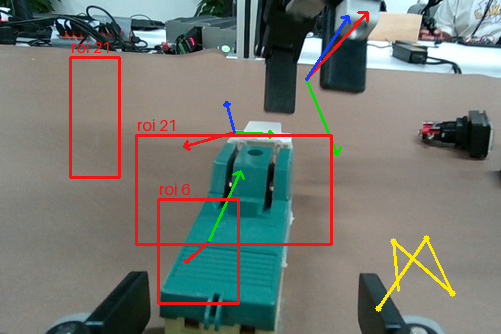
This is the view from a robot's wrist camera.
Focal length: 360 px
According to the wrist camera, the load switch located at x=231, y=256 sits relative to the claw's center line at 2.3 centimeters up.
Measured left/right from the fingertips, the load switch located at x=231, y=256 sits 0.8 centimeters left.
